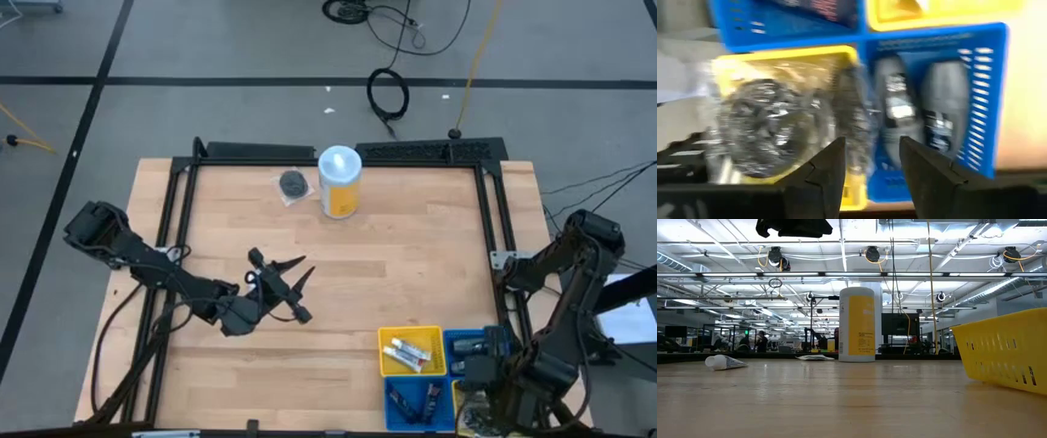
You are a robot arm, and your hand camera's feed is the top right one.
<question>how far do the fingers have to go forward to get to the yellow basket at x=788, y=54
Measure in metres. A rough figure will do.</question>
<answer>Around 0.06 metres</answer>
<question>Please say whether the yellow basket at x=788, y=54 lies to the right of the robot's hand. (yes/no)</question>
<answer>No</answer>
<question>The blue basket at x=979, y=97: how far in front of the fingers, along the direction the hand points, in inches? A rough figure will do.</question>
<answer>Around 3 inches</answer>
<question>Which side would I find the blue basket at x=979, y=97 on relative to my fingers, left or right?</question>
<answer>Right</answer>
